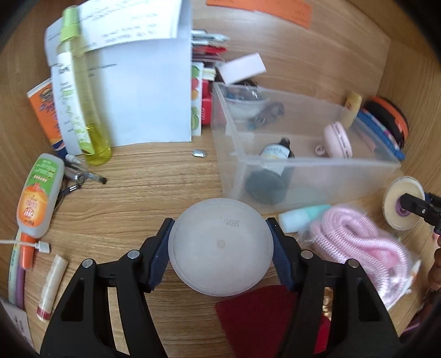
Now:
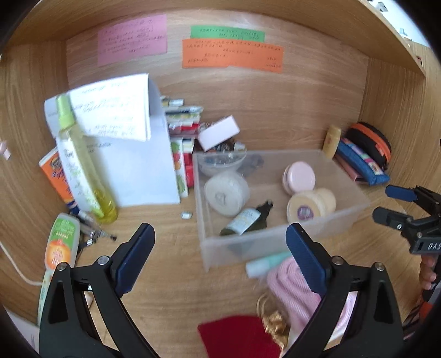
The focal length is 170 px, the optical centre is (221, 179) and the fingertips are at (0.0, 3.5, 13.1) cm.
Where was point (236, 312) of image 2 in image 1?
[268, 281]
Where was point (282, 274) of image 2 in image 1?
[331, 227]
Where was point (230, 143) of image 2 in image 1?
[253, 83]
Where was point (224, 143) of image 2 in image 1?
[247, 81]
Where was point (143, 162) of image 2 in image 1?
[153, 85]
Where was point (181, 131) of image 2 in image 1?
[204, 52]
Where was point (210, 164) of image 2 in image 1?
[231, 99]
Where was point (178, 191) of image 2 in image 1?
[191, 127]
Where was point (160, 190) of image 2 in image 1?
[169, 123]
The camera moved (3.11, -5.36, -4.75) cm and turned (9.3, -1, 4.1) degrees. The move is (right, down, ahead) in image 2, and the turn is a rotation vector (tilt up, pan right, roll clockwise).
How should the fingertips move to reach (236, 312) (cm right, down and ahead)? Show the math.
Match in image 1: (268, 281)
Lens distortion: too large to triangulate
Estimated depth ≈ 15.0 cm
Right of the camera ≈ 1.7 cm
Down from the camera ≈ 15.3 cm
Offset = (right, down, depth) - fingertips = (1.7, 15.3, 15.0) - (0.0, 3.5, 13.1) = (1.7, 11.8, 1.9) cm
Would closing now pinch that exact spot? no
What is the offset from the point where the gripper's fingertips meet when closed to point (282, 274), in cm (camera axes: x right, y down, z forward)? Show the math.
Match in image 1: (331, 227)
Lens distortion: too large to triangulate
Estimated depth ≈ 15.9 cm
Right of the camera ≈ 6.9 cm
Down from the camera ≈ 10.7 cm
Offset = (right, down, depth) - fingertips = (6.9, 10.7, 15.9) - (0.0, 3.5, 13.1) = (6.9, 7.2, 2.8) cm
Would closing now pinch that exact spot? no
